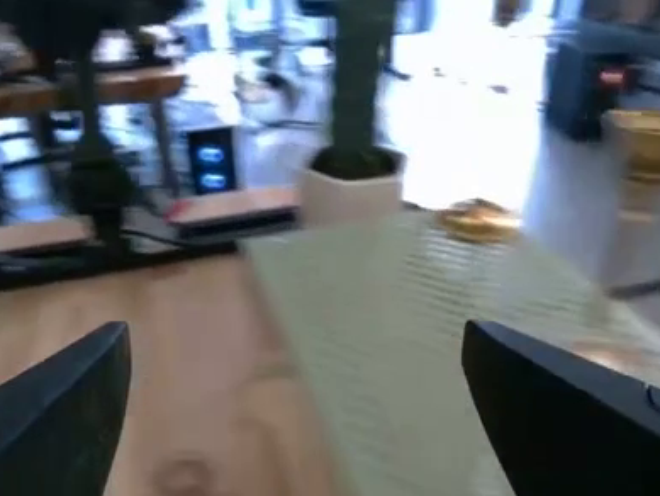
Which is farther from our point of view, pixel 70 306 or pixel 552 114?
pixel 552 114

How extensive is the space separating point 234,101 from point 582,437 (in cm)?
362.5

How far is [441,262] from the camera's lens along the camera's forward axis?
1.464 feet

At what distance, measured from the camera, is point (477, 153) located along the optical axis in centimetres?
322.6

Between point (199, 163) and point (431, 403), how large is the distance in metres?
2.070

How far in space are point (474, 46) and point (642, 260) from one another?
9.633 ft

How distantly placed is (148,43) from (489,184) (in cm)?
182.9

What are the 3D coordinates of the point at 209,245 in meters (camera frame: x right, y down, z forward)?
(-0.163, -0.003, 0.730)

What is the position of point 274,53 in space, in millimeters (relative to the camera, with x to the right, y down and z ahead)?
(-401, -1363, 3867)

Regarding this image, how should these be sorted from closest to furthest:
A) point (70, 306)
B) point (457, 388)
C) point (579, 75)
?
point (457, 388) < point (70, 306) < point (579, 75)

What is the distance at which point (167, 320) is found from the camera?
615 millimetres

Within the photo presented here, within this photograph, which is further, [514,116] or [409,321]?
[514,116]

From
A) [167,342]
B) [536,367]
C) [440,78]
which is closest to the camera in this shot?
[536,367]

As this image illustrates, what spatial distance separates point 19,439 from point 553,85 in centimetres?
386.9

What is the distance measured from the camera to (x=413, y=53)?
15.834 feet

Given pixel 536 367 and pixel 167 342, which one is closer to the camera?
pixel 536 367

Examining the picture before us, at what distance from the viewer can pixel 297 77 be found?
3.837 meters

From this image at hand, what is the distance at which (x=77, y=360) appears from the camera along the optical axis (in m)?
0.080

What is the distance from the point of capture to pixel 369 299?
403 mm

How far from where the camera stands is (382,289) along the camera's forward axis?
413 millimetres

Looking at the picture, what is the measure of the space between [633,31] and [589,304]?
3761mm

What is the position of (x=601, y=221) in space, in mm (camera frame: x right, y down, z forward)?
(1161, -112, 2543)

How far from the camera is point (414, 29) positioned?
16.260 feet
